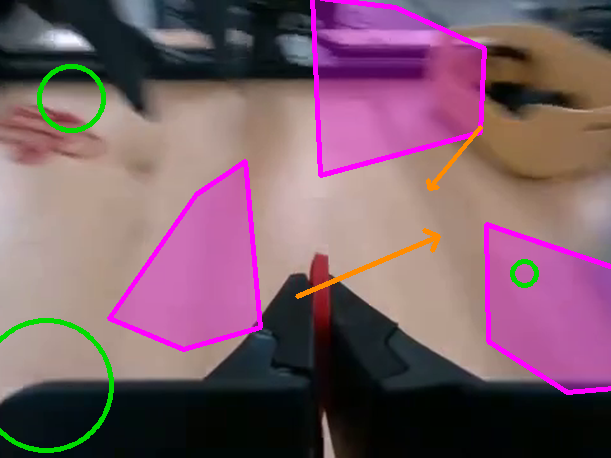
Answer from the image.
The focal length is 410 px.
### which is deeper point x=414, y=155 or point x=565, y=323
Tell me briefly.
Point x=414, y=155 is further.

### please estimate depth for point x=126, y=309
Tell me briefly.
Roughly 27.3 cm from the viewpoint.

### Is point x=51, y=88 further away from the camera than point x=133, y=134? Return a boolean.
True

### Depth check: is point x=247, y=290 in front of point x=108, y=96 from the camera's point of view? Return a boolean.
True

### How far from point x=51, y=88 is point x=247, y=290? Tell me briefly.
I'd say 42.5 cm.

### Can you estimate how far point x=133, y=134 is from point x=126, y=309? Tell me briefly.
They're about 23.9 cm apart.

